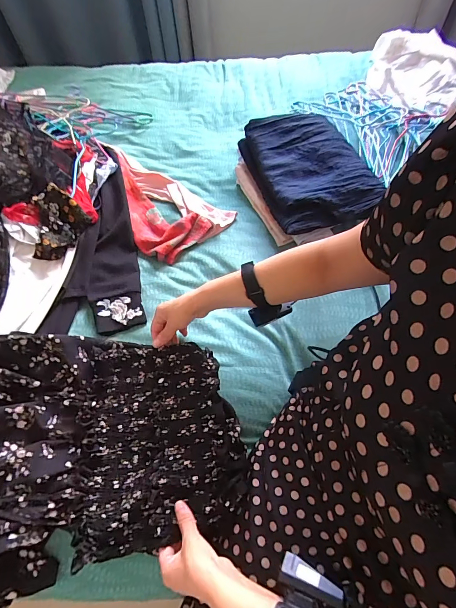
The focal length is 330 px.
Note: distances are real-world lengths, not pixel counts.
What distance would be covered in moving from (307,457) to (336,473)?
79 mm

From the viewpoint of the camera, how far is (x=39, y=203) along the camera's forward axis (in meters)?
0.701

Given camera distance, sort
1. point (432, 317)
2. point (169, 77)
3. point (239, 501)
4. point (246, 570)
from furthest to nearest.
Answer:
point (169, 77) > point (239, 501) > point (246, 570) > point (432, 317)

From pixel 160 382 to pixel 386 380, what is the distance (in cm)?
37.7

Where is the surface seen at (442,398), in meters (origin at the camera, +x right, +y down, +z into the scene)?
(0.144, 0.063, 0.219)

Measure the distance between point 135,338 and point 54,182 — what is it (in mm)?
404

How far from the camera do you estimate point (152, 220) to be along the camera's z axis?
2.593ft

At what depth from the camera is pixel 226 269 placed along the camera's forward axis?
0.707 meters

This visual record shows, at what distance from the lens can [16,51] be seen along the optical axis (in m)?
1.688

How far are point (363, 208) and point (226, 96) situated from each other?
25.92 inches

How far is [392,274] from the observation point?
25.7 cm

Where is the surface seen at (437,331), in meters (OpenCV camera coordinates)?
(0.146, 0.019, 0.227)

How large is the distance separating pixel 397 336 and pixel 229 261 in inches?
19.33

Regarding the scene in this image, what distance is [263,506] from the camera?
45.7cm

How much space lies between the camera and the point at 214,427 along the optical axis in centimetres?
50.6

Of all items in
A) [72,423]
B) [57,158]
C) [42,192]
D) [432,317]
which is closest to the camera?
[432,317]

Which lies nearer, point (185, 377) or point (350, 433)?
point (350, 433)

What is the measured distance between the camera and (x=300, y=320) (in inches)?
25.33

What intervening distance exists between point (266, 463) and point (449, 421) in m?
0.344

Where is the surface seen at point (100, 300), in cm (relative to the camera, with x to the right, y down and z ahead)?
(-26.0, -0.7, 66.2)

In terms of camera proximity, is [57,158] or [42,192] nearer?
[42,192]

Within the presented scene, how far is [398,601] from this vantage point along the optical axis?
32.3cm

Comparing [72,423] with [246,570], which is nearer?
[246,570]
